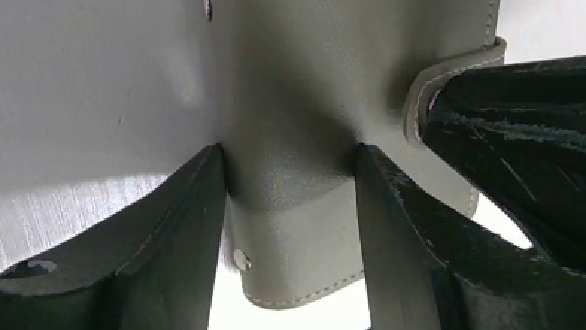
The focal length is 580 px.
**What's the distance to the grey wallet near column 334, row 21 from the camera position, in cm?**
12.9

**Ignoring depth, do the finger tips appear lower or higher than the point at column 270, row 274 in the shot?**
higher

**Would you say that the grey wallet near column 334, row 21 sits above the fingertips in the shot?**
yes

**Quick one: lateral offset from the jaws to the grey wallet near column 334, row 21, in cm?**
right 1.4

